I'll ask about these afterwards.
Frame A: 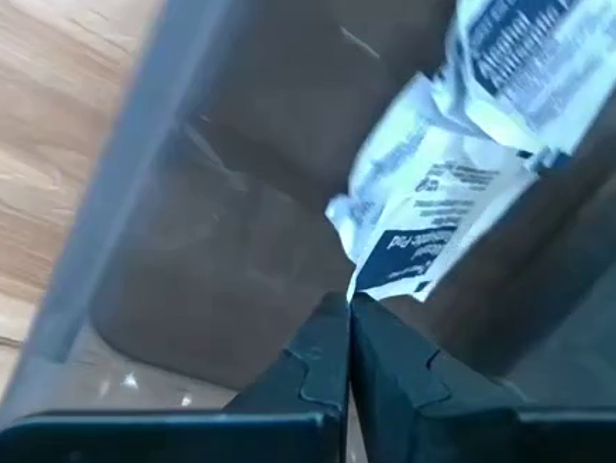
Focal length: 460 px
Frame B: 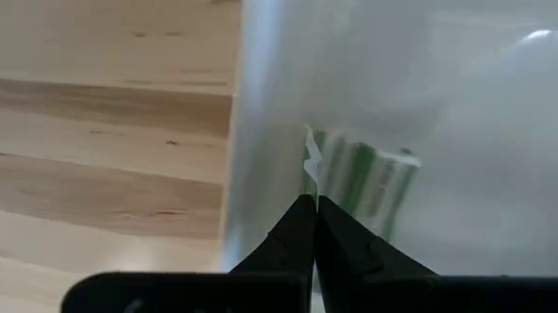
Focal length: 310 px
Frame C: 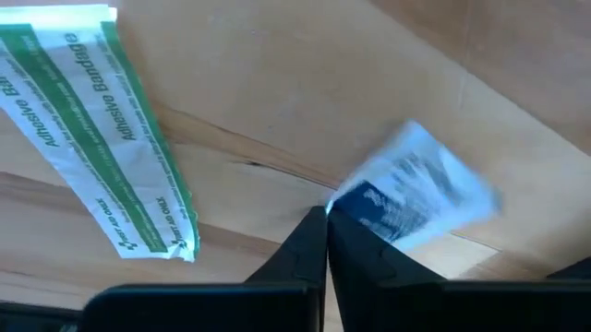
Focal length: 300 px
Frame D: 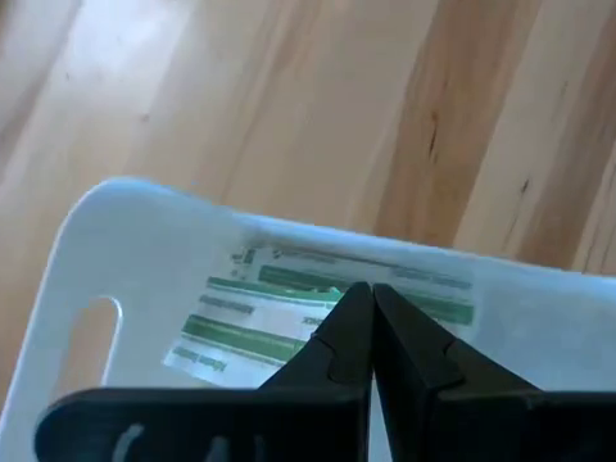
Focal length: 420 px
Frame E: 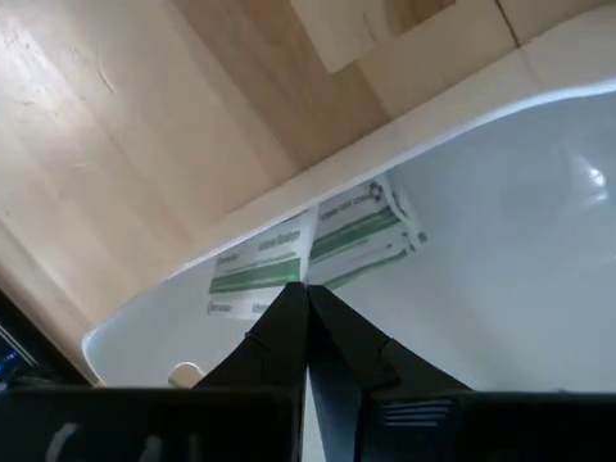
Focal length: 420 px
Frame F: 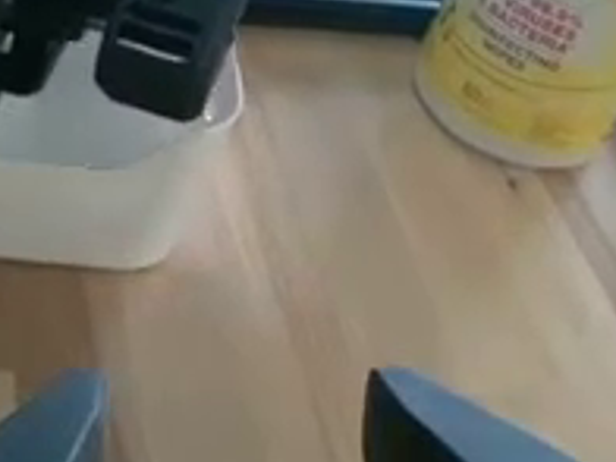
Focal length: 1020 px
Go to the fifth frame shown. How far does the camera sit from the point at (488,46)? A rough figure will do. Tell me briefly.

Depth: 12 centimetres.

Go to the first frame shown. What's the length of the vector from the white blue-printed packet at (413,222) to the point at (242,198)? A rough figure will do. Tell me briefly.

Straight line: 5 centimetres.

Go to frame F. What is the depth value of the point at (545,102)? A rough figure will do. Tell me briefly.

Roughly 50 centimetres from the viewpoint.

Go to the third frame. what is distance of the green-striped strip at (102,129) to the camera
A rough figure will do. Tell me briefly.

Its depth is about 8 centimetres.

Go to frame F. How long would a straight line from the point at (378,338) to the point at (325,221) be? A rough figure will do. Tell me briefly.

I get 7 centimetres.

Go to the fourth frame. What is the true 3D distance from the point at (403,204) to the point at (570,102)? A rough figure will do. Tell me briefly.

Approximately 8 centimetres.

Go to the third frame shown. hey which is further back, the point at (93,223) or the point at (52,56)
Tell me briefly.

That's the point at (93,223).

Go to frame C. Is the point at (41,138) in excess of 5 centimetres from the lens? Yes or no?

yes

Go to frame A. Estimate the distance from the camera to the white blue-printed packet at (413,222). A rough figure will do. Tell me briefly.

The depth is 13 centimetres.

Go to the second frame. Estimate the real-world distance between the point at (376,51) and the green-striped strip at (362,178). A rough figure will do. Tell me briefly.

It comes to 5 centimetres.

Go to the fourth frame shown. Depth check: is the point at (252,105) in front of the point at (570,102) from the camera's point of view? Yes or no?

no

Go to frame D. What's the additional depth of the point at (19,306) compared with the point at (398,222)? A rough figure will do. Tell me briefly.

I'd say 7 centimetres.

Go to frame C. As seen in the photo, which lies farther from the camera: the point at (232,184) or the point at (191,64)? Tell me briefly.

I think the point at (232,184).

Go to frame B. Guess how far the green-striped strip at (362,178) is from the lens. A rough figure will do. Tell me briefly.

Roughly 13 centimetres from the viewpoint.

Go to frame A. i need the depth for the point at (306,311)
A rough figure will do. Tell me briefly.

The camera is 16 centimetres from the point at (306,311).

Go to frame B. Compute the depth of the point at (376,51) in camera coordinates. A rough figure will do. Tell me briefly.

Close to 12 centimetres.

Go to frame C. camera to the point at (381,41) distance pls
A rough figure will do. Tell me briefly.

It's 7 centimetres away.

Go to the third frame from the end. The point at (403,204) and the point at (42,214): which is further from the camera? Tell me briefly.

the point at (42,214)

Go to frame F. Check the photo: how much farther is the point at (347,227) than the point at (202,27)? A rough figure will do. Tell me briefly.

Roughly 18 centimetres.

